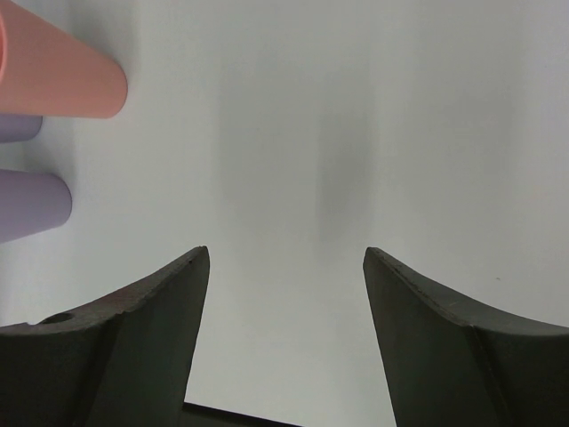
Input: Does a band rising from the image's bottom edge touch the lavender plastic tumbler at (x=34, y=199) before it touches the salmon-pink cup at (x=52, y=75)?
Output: yes
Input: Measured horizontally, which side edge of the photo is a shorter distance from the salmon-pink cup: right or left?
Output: left
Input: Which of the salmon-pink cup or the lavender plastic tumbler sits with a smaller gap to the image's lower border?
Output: the lavender plastic tumbler
